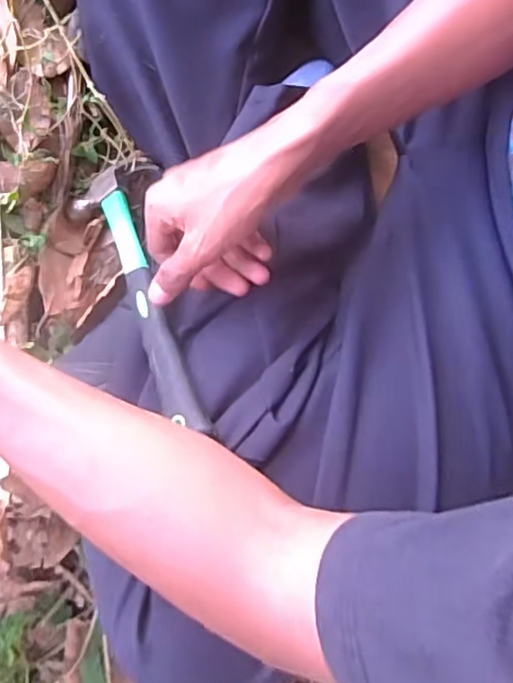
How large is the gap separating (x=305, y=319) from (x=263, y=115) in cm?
15.4

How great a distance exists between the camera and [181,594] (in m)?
0.334

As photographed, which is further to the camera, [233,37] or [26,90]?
[26,90]

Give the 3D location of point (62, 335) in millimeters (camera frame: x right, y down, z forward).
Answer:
(-167, -7, 527)

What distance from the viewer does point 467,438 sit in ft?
1.398

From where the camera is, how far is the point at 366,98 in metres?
0.344

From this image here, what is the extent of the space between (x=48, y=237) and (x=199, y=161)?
213mm

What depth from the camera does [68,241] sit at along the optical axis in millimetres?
537

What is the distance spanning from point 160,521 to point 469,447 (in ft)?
0.645

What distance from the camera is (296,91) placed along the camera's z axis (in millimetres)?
452

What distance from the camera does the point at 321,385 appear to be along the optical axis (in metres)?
0.423

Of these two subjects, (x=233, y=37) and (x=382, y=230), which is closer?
(x=233, y=37)

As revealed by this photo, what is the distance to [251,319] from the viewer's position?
44.0cm

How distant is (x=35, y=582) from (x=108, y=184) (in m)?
0.322

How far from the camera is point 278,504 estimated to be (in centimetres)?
34.1

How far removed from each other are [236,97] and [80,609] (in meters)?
0.431

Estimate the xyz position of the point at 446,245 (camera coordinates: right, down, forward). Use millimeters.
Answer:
(127, -72, 456)

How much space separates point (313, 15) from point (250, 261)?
210 millimetres

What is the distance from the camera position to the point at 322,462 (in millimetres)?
394

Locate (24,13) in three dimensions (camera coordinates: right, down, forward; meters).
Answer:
(-0.203, -0.291, 0.474)
